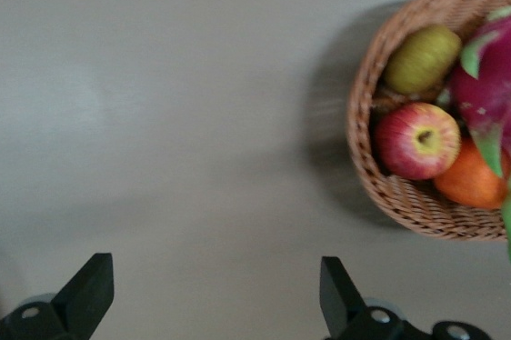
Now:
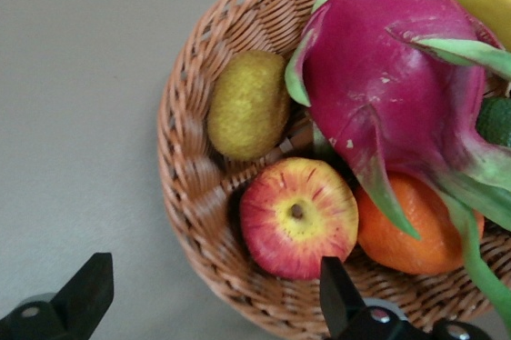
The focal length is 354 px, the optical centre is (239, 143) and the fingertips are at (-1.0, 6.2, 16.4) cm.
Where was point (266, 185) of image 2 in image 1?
[416, 113]
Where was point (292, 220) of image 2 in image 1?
[417, 140]
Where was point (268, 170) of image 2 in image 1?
[417, 105]
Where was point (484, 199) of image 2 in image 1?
out of view
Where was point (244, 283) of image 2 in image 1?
[372, 163]
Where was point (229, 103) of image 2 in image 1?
[421, 53]
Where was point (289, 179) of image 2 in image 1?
[433, 115]
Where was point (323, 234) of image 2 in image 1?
[435, 155]
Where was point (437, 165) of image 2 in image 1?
out of view
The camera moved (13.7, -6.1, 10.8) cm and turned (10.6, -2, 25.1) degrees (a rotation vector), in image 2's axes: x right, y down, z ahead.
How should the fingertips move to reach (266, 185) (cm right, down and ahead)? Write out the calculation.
In image 1: (416, 113)
Lens distortion: small
With the camera's turn undone = (416, 113) rotated by (-10.6, 2, -25.1) degrees = (412, 102)
Disparity in x = 412 - 266 = 146 px
Pixels from centre = 412 - 239 = 173 px
Depth = (focal length * move right - pixels from centre * move ahead) / disparity = (354 * 13.7 - 173 * 10.8) / 146 = (4849.8 - 1868.4) / 146 = 2981.4 / 146 = 20.4 cm
Right of the camera = (x - centre x) * depth / focal length = (266 - 239) * 20.4 / 354 = 1.6 cm
Down from the camera = (y - centre y) * depth / focal length = (185 - 143) * 20.4 / 354 = 2.4 cm
From the fingertips = (right, down, depth) - fingertips = (1.6, 2.4, 20.4) - (-1.0, 6.2, 16.4) = (2.6, -3.8, 4.0) cm
Would the fingertips close on that exact spot? no
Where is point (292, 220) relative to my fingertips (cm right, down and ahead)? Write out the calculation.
In image 1: (417, 140)
Lens distortion: small
With the camera's turn undone = (417, 140) rotated by (-10.6, 2, -25.1) degrees = (427, 125)
Disparity in x = 427 - 292 = 135 px
Pixels from centre = 427 - 239 = 188 px
Depth = (focal length * move right - pixels from centre * move ahead) / disparity = (354 * 13.7 - 188 * 10.8) / 135 = (4849.8 - 2030.4) / 135 = 2819.4 / 135 = 20.9 cm
Right of the camera = (x - centre x) * depth / focal length = (292 - 239) * 20.9 / 354 = 3.1 cm
Down from the camera = (y - centre y) * depth / focal length = (220 - 143) * 20.9 / 354 = 4.5 cm
From the fingertips = (right, down, depth) - fingertips = (3.1, 4.5, 20.9) - (-1.0, 6.2, 16.4) = (4.1, -1.7, 4.5) cm
Would the fingertips close on that exact spot? no
